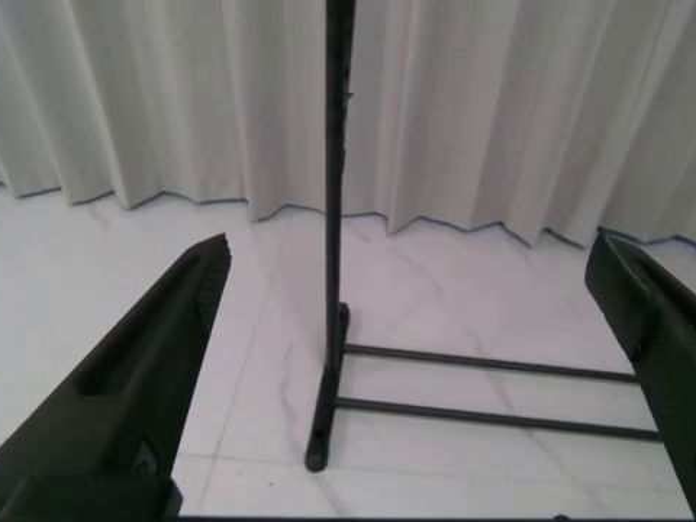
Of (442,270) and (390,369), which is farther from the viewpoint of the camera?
(442,270)

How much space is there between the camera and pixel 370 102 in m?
1.264

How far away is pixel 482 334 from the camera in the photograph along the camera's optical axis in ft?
3.681

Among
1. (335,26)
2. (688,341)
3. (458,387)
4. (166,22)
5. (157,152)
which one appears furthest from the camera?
(157,152)

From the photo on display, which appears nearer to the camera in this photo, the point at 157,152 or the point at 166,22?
the point at 166,22

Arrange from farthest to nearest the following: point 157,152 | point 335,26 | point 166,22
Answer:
point 157,152, point 166,22, point 335,26

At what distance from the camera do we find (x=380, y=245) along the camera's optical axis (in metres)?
1.383

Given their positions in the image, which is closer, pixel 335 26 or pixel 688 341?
pixel 688 341

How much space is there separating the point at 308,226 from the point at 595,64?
87.4 cm

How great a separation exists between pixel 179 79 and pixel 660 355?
132.3 centimetres

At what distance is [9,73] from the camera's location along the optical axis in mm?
1262

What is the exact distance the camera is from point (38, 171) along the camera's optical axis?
143.8 centimetres

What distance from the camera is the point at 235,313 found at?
1130mm

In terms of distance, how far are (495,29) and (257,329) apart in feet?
2.986

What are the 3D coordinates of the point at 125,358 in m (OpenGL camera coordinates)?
(-0.069, -0.030, -0.149)

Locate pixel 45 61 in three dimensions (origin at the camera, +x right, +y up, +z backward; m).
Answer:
(-0.763, 0.506, -1.222)

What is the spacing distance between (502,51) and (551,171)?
356mm

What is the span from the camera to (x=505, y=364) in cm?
103.9

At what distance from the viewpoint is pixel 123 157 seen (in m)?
1.350

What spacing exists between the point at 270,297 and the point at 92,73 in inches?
28.11

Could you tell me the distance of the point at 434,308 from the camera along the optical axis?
1188mm

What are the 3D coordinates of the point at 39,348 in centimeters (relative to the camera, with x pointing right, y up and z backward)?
(-65.2, -18.7, -102.5)

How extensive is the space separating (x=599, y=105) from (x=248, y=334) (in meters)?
1.056
